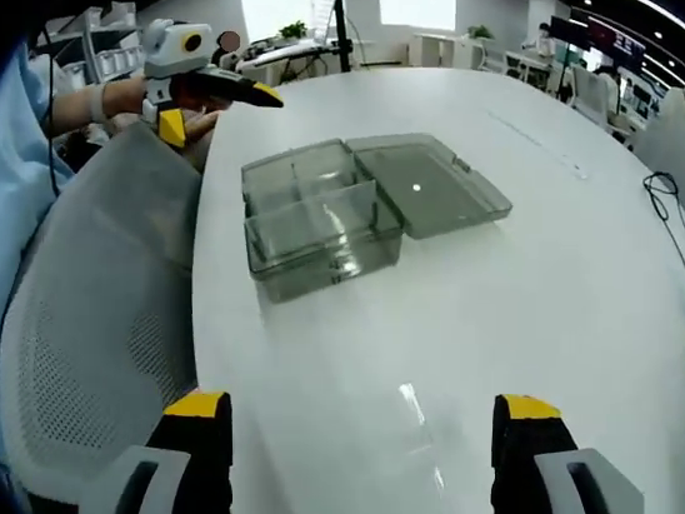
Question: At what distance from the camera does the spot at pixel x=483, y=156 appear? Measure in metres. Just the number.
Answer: 0.327

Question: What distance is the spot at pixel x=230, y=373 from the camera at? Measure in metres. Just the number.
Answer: 0.176

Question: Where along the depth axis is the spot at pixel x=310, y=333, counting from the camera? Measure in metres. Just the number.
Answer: 0.192

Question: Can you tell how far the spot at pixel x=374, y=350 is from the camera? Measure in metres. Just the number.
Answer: 0.177

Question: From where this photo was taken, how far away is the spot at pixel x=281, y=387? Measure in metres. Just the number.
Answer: 0.167

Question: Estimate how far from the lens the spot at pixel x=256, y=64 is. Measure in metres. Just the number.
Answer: 0.684

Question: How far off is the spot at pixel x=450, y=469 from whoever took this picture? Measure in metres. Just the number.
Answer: 0.116

